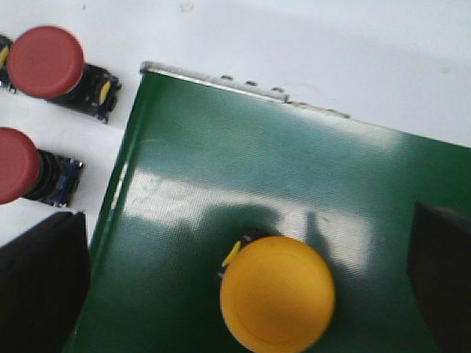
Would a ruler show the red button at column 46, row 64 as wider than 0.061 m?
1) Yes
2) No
2
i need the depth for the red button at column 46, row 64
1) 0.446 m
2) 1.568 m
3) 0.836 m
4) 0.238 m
4
